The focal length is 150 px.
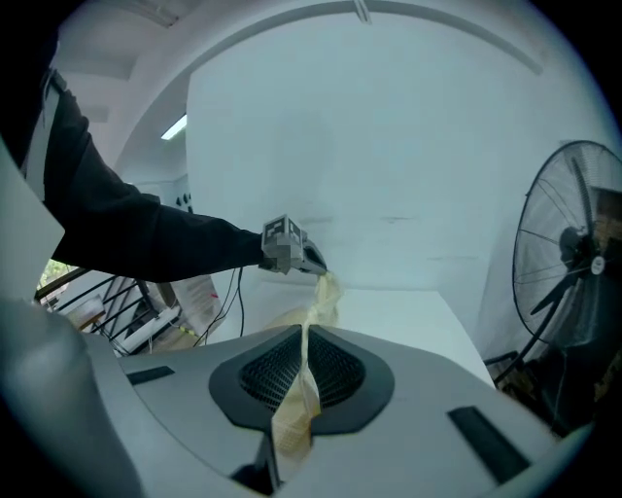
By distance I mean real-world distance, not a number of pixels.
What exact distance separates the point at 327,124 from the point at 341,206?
0.989 feet

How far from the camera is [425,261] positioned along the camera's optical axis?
50.1cm

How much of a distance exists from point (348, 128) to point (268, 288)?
2.446 ft

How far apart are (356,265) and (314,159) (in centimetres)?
43.7

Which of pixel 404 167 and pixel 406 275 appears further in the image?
pixel 406 275

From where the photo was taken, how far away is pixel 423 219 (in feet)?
1.49

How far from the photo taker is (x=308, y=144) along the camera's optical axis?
459 mm

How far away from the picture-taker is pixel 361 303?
510 mm

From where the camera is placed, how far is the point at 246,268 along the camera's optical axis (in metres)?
0.75

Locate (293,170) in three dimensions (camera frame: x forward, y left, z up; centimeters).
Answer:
(51.0, 6.5, 30.1)

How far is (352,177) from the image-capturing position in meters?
0.47

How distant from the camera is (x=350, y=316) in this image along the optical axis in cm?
45.8

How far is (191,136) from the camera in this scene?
0.54 metres

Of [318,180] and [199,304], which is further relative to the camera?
[199,304]

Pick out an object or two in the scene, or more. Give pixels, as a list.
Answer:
- cloth (316, 312)

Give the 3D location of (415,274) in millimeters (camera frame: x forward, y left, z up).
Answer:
(531, -434, -98)

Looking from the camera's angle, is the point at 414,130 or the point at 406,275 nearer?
the point at 414,130

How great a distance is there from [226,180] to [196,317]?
1.76 m
